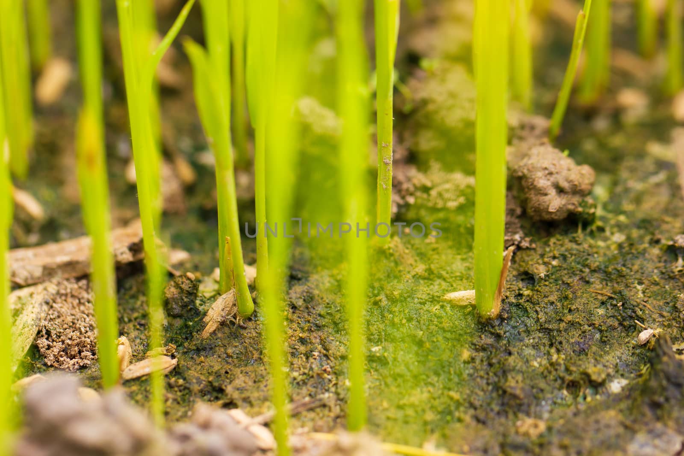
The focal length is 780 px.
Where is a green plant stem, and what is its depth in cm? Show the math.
Position in the image: (101, 242)
Edges: (87, 108), (112, 384)
Size in the image = sqrt((112 - 87)**2 + (384 - 108)**2) = 277 px
Real size ~ 3.2 cm
Depth = focal length * real size / size in the image = 780 * 3.2 / 277 = 9.0 cm
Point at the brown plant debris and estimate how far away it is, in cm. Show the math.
Position in the image: (78, 256)
Edges: (10, 267), (189, 254)
Size in the image = sqrt((189 - 10)**2 + (267 - 254)**2) = 179 px
Real size ~ 3.1 cm
Depth = focal length * real size / size in the image = 780 * 3.1 / 179 = 13.5 cm
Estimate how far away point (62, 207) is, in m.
0.16
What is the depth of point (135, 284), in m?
0.14
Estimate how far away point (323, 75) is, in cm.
17.1
